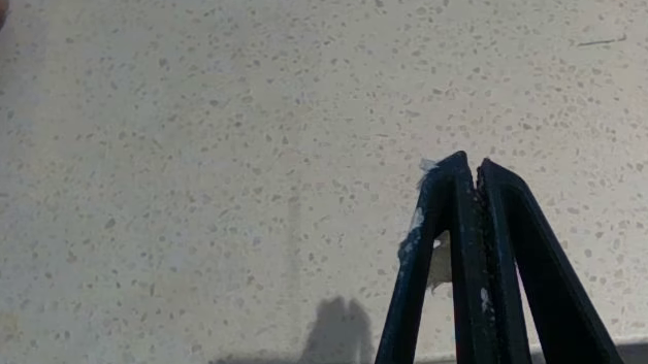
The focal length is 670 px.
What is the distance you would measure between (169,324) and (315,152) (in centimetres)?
10.5

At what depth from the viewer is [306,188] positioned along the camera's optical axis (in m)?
0.323

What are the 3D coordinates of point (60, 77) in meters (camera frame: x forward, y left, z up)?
(0.371, 0.137, 0.055)

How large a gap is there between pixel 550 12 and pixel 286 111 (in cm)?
15.0

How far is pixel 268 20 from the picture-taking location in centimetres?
36.6

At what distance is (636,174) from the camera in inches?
11.78

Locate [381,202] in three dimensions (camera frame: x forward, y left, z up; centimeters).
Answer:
(31.4, -2.8, -1.0)

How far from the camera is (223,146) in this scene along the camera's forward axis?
0.339 meters

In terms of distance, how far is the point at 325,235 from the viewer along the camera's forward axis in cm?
31.2

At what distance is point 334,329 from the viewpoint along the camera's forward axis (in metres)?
0.294

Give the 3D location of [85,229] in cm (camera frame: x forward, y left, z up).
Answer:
(33.4, 11.3, -2.3)

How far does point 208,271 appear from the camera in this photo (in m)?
0.315

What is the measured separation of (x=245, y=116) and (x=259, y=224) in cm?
5.9

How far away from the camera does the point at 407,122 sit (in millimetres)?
329

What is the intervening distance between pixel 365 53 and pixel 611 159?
0.447 feet

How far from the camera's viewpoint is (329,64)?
1.146ft

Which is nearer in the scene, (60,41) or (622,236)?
(622,236)

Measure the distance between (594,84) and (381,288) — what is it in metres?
0.150

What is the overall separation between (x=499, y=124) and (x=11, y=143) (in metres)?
0.248
